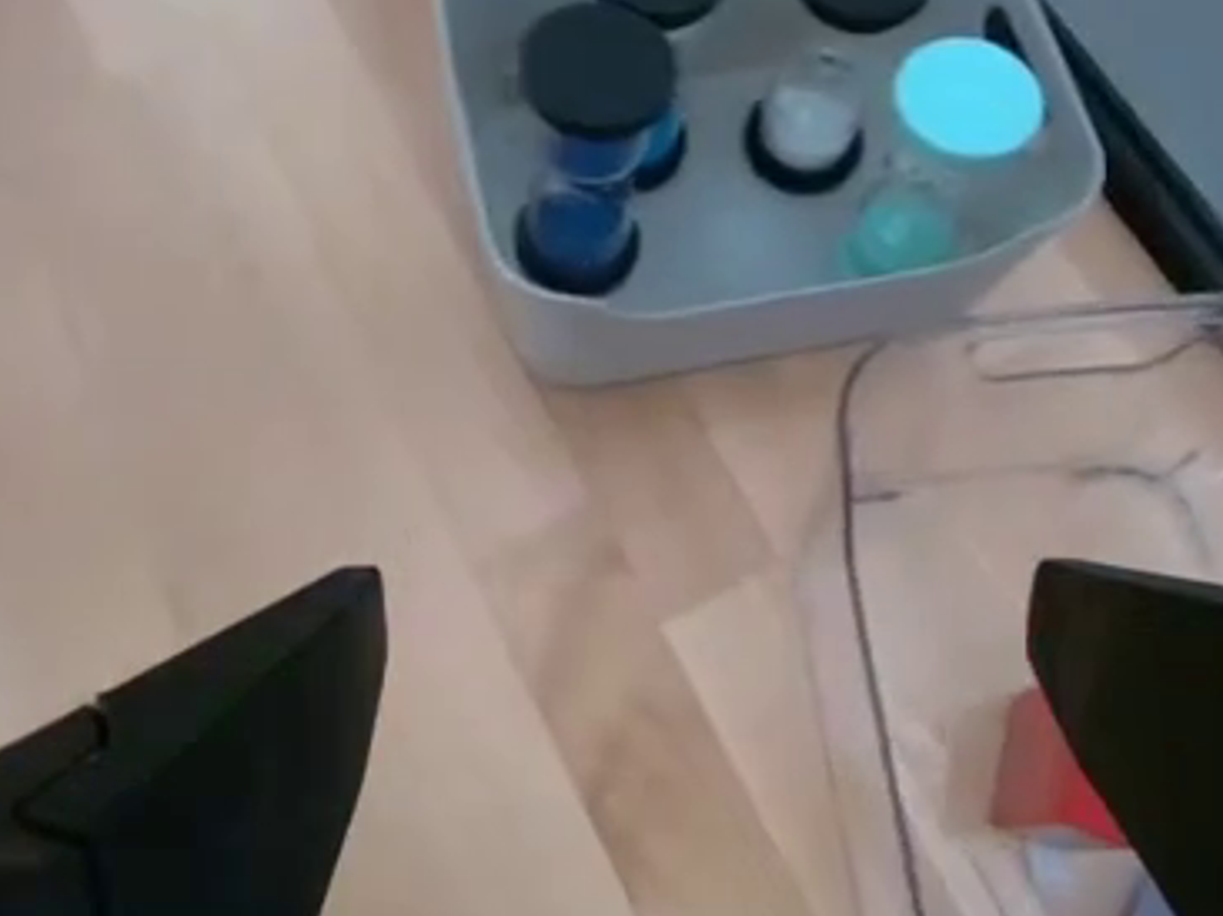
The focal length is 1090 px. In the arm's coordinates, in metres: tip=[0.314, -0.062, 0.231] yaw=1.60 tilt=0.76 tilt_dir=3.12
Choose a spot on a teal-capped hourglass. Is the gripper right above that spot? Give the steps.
Teal-capped hourglass: pixel (970, 105)
Where the gripper would land: (621, 809)
Offset right in the image: about 0.098 m
Offset up in the image: about 0.188 m
Image right, in the arm's axes = (cos(yaw), sin(yaw)) = (cos(1.60), sin(1.60)) = (-0.029, 1.000)
Image up, in the arm's axes = (-sin(yaw), cos(yaw)) = (-1.000, -0.029)
Move = offset right * image right + offset up * image up = 0.098 * (-0.029, 1.000) + 0.188 * (-1.000, -0.029) = (-0.191, 0.093) m
Goal = tip + move = (0.314, -0.062) + (-0.191, 0.093) = (0.123, 0.031) m
Length of the move = sqrt((-0.191)^2 + 0.093^2) = 0.212 m
Lined up (within 0.02 m)? 0.212 >= 0.02, so no
